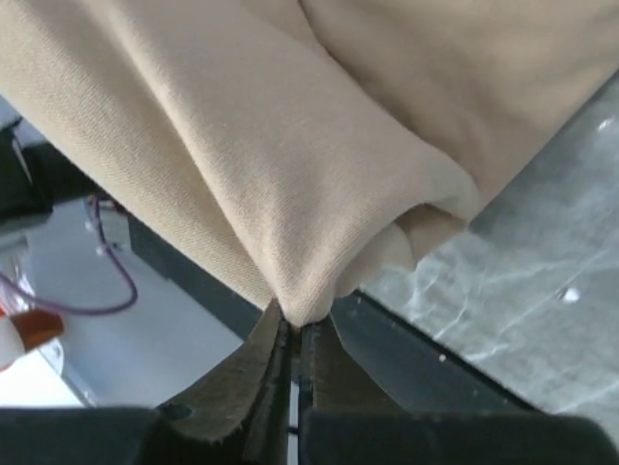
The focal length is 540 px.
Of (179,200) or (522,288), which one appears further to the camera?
(522,288)

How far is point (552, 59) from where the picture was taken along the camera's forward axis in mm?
204

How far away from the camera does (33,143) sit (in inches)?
19.85

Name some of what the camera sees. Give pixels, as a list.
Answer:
- tan cloth [283, 95]

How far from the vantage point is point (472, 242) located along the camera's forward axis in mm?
281

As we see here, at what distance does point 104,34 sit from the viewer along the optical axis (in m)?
0.16

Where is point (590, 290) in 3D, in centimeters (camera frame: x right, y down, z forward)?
(13.0, 2.7, 24.5)

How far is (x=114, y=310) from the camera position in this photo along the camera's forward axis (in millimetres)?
657

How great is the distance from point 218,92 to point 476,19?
12.2 cm

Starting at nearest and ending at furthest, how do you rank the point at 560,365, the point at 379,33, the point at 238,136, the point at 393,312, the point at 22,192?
the point at 238,136 < the point at 379,33 < the point at 560,365 < the point at 393,312 < the point at 22,192

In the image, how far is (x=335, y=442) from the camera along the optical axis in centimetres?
3.2

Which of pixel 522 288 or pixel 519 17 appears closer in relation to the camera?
pixel 519 17

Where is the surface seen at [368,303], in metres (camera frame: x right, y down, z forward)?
(0.039, 0.047, 0.353)

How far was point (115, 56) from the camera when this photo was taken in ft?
0.52

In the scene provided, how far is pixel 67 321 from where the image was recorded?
81.6 cm

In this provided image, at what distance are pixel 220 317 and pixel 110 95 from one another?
1.130 feet

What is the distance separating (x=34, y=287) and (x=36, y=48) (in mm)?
819

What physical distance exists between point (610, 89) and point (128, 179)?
18.6 cm
